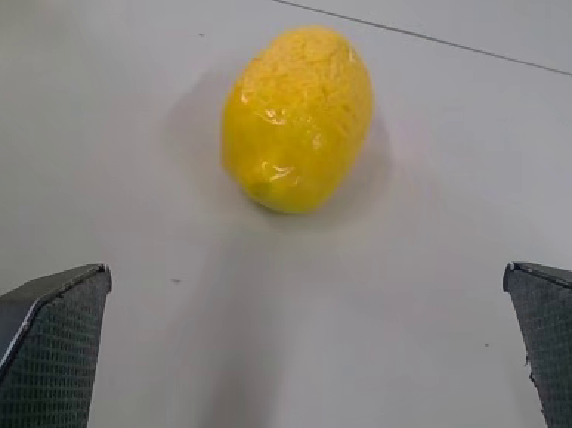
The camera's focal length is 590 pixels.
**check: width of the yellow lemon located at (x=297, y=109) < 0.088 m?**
Yes.

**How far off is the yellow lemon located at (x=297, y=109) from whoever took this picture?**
It's about 181 mm away.

